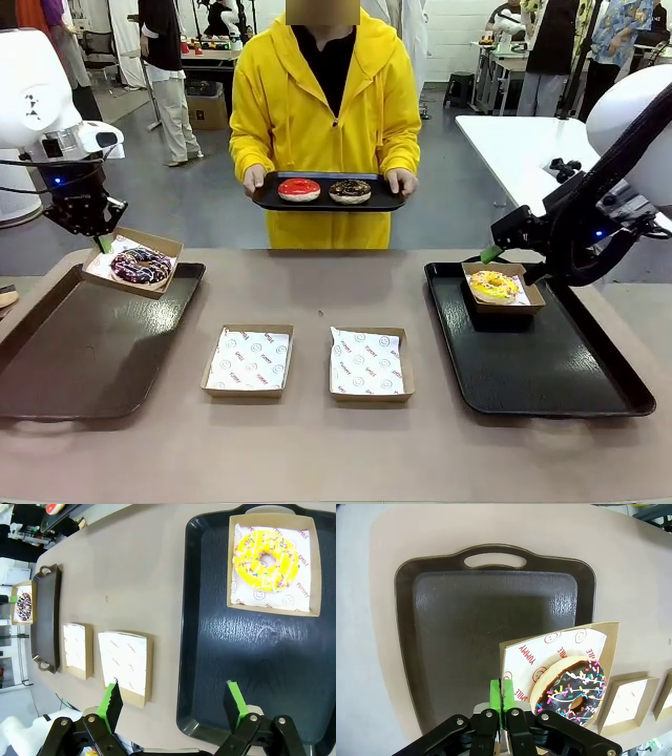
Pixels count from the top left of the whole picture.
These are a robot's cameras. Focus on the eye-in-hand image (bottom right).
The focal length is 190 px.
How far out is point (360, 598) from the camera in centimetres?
26.2

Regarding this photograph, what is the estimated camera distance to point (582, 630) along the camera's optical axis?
0.153 metres

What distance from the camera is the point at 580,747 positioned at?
7.2 cm

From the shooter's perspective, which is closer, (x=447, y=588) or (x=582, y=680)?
(x=582, y=680)

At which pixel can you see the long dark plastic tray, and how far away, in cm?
(483, 636), 28.7 cm

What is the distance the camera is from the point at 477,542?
25.2cm

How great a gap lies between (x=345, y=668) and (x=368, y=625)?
13.0 centimetres

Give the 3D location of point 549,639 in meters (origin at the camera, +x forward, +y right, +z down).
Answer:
(0.143, 0.035, 0.006)

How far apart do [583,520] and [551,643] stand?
0.762 feet

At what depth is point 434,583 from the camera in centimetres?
26.4

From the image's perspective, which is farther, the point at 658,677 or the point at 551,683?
the point at 658,677

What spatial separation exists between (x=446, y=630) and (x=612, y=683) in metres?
0.325

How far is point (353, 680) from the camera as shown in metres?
0.301

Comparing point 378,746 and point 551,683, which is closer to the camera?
point 551,683

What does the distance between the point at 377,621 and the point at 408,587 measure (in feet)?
0.284

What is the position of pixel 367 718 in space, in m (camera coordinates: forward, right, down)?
(0.327, -0.317, 0.198)

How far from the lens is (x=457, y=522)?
0.242 metres

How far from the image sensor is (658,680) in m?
0.305

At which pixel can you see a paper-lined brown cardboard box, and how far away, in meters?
[546, 646], 0.142 meters
